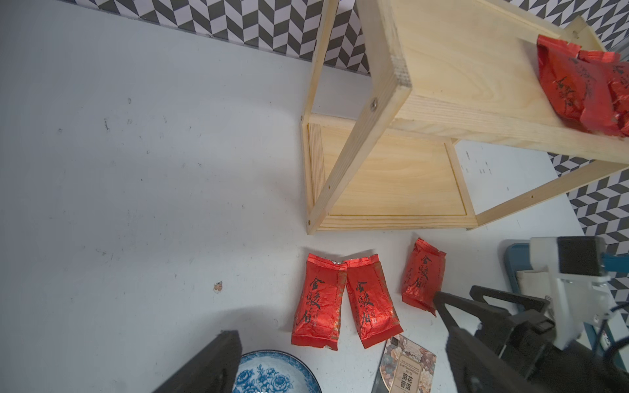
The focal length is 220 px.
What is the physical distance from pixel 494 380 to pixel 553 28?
39.5cm

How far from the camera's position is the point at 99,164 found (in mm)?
260

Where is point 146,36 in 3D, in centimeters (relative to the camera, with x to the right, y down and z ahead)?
(-28.2, -24.5, 33.7)

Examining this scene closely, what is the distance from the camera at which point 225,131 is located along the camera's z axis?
1.064 ft

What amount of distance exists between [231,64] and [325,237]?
31.2cm

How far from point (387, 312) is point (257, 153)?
0.897 feet

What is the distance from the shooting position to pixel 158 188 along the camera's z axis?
27.1 centimetres

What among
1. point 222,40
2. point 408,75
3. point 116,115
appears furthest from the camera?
point 222,40

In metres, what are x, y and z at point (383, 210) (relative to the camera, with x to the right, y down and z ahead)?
(0.083, 0.004, 0.341)

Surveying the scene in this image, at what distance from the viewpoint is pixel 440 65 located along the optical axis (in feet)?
0.530

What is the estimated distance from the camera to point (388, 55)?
11.3cm

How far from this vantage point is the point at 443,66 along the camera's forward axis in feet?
0.532

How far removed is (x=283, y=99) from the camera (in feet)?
1.237

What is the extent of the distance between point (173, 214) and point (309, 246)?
0.173 m

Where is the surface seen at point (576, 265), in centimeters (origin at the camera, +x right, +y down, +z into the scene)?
(20.3, 4.5, 18.0)

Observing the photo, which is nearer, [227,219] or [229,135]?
[227,219]

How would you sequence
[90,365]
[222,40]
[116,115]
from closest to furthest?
[90,365] → [116,115] → [222,40]

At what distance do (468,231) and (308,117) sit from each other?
1.124ft

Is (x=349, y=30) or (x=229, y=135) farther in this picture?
(x=349, y=30)

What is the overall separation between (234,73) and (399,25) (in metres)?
0.302

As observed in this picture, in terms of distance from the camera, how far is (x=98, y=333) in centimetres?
21.2

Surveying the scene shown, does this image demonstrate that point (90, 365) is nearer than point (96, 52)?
Yes

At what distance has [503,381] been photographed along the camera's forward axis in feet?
0.207
